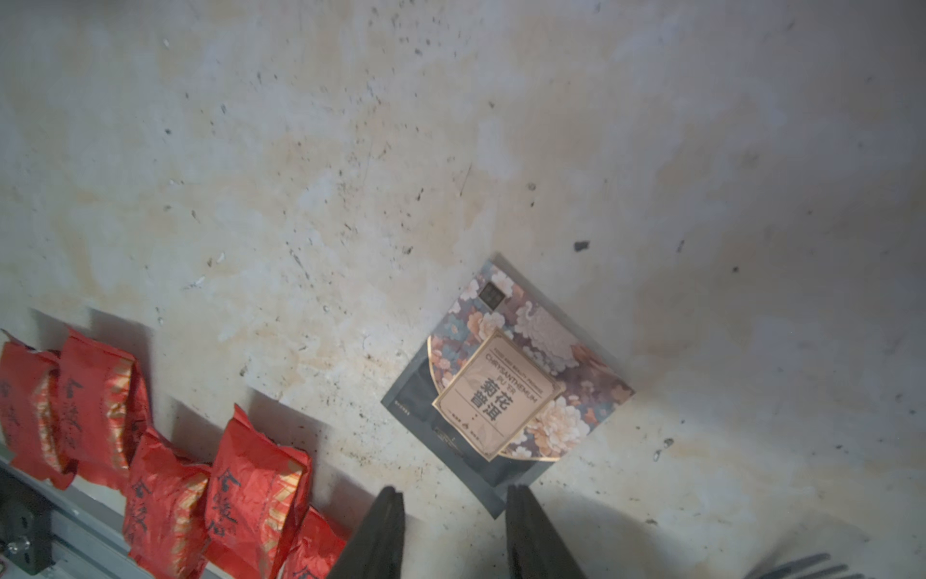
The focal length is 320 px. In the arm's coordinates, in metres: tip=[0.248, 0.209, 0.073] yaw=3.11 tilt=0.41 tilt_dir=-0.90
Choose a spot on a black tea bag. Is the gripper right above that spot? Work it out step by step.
Black tea bag: at (506, 386)
Spot straight below the gripper: (492, 404)
Offset right in the picture: about 0.006 m
Offset up in the picture: about 0.009 m
Picture right, in the arm's axes = (cos(yaw), sin(yaw)) = (cos(3.11), sin(3.11)) = (-1.000, 0.032)
Picture up, in the arm's axes = (-sin(yaw), cos(yaw)) = (-0.032, -1.000)
Move = offset right * picture right + offset up * picture up = 0.006 * (-1.000, 0.032) + 0.009 * (-0.032, -1.000) = (-0.006, -0.009) m
New position = tip + move = (0.248, 0.209) + (-0.006, -0.009) = (0.242, 0.200) m
Length of the move = sqrt((-0.006)^2 + (-0.009)^2) = 0.011 m
Lined up (within 0.02 m)? 0.011 < 0.02, so yes
